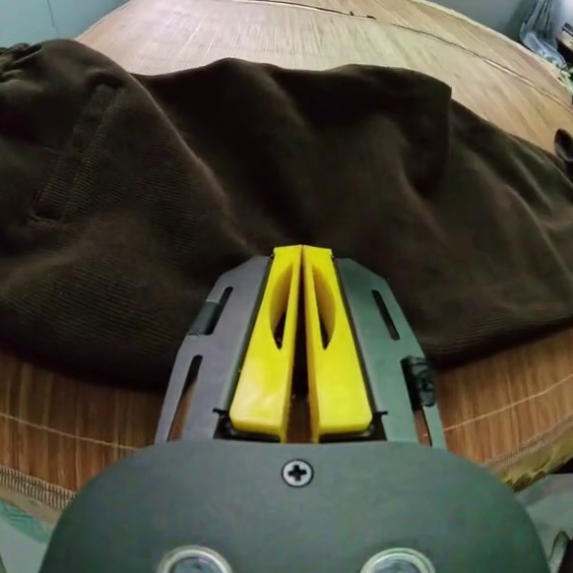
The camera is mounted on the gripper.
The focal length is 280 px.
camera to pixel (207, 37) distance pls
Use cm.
33.3 centimeters.
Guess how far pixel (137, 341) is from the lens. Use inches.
5.4 inches.
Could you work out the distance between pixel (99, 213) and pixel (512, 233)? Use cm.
36.5 centimeters.
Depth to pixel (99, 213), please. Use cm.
15.7 centimeters.
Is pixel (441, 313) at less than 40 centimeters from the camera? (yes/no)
Yes.
